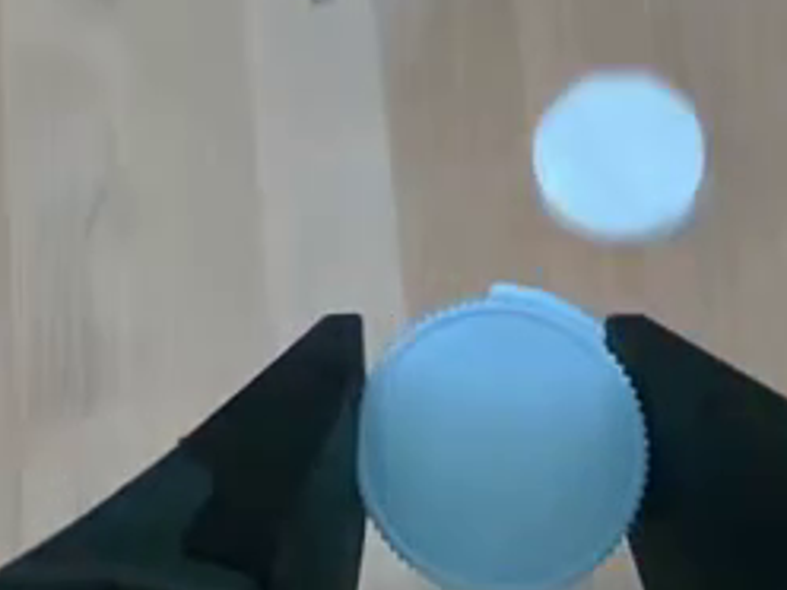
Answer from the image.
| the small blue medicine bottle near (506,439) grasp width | 2.6 cm. |
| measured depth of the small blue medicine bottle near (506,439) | 9.2 cm. |
